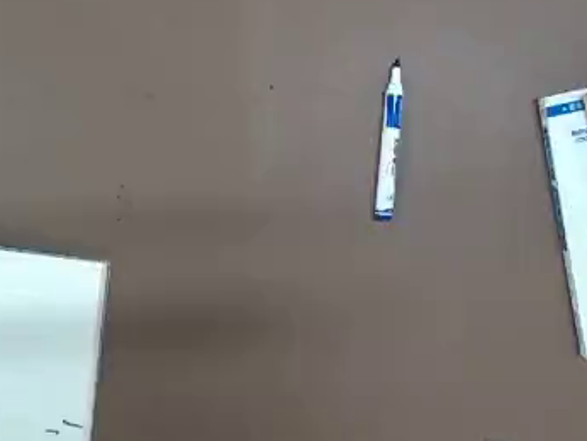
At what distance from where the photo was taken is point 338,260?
0.581 metres

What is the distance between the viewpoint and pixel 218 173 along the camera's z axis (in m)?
0.575

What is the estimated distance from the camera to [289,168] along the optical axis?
573 millimetres

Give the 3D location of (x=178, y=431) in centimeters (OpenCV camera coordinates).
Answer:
(-10.3, 19.2, 60.2)

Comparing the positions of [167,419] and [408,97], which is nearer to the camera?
[408,97]

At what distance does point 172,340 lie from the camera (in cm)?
59.2

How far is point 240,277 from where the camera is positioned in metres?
0.585

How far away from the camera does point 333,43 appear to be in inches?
22.03

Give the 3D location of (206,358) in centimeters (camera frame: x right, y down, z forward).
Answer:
(-7.8, 12.4, 59.4)

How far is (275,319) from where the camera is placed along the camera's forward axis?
588mm

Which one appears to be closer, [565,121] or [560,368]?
[565,121]

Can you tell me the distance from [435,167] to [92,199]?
0.982 ft

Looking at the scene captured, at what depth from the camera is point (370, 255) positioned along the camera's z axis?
58.0 cm

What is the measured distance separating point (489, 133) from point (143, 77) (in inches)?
11.89

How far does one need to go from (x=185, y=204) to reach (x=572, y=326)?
36.4cm

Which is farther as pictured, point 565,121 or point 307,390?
point 307,390

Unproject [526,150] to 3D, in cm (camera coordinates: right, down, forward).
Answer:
(20.5, -6.2, 56.6)

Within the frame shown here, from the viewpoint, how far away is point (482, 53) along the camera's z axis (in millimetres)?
558

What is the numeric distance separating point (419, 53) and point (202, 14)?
0.187 metres

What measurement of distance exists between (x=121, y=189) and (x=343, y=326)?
229mm

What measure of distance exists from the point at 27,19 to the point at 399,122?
32.5cm
